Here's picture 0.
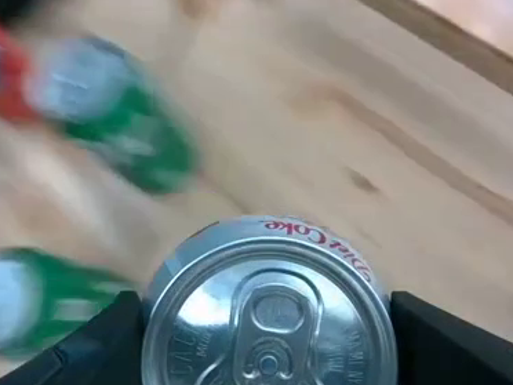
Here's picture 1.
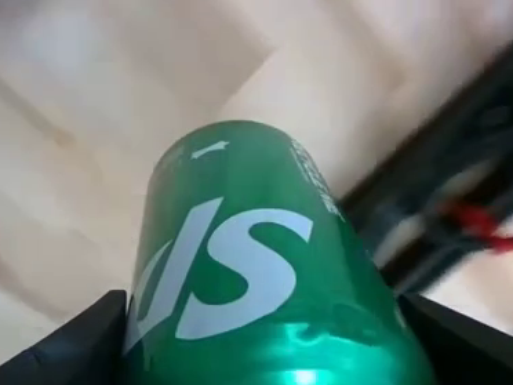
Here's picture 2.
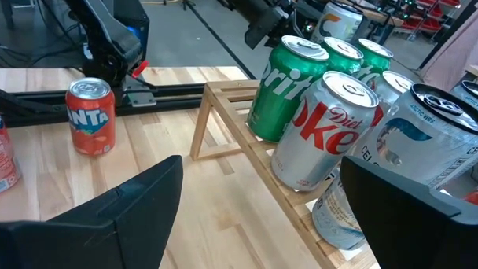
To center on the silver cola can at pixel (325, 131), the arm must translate right.
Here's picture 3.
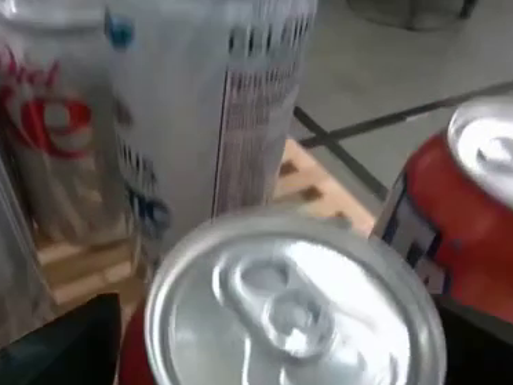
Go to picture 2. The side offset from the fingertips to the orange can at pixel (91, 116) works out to 9 in left.
